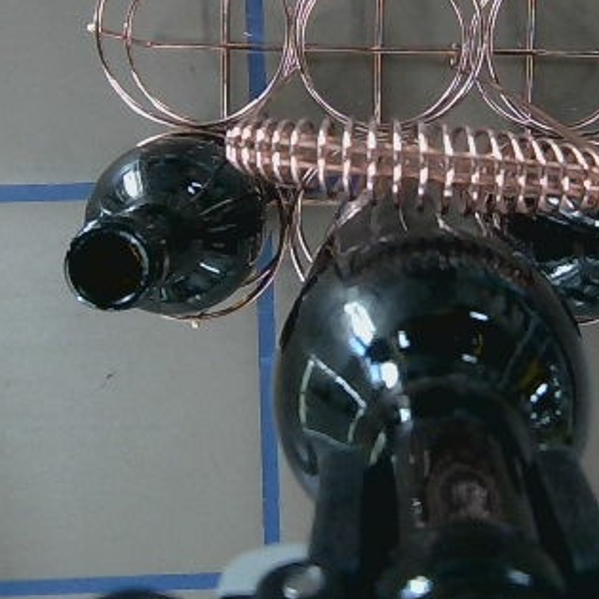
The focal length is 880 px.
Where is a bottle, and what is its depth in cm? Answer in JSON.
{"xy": [170, 240], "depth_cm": 28.0}
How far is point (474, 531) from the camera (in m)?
0.119
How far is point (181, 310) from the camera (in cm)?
35.1
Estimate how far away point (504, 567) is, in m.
0.113
